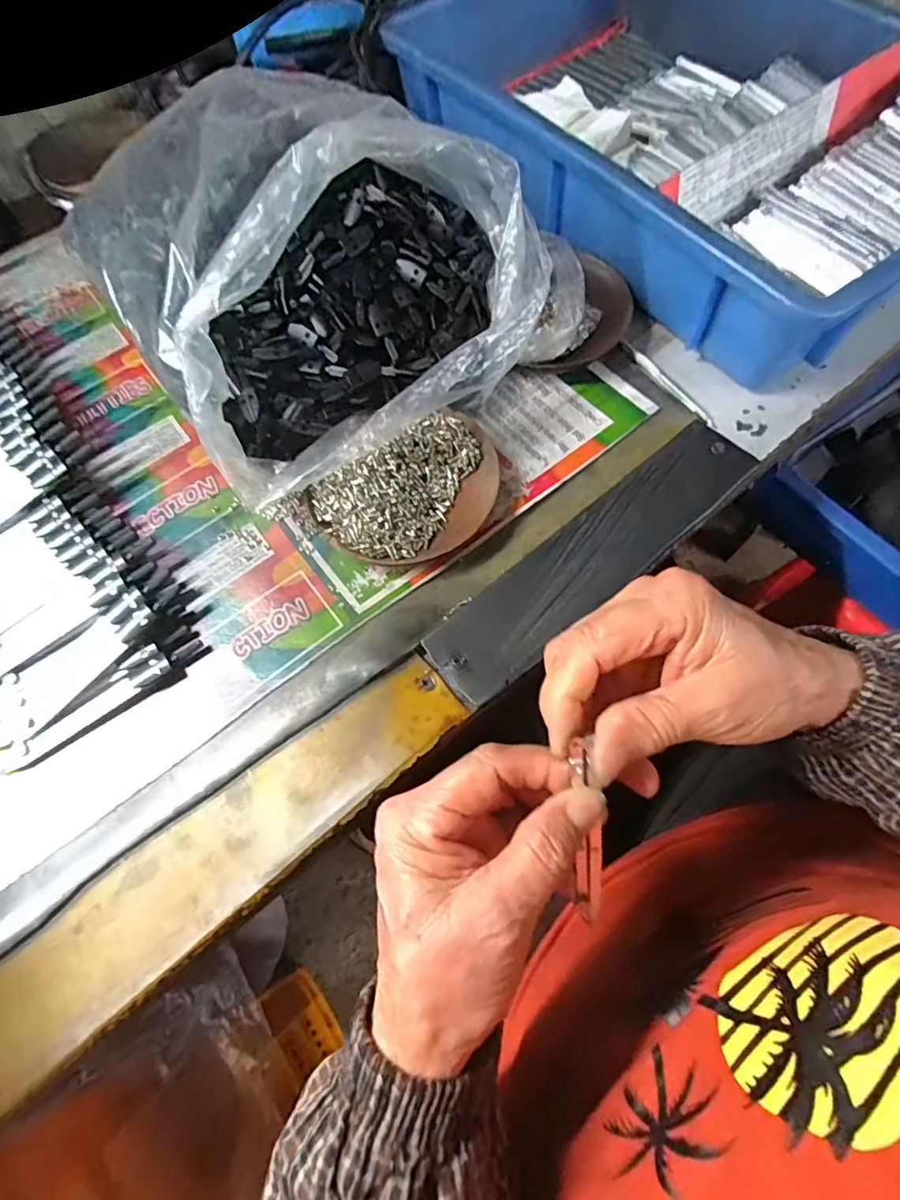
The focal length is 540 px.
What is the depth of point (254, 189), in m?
0.277
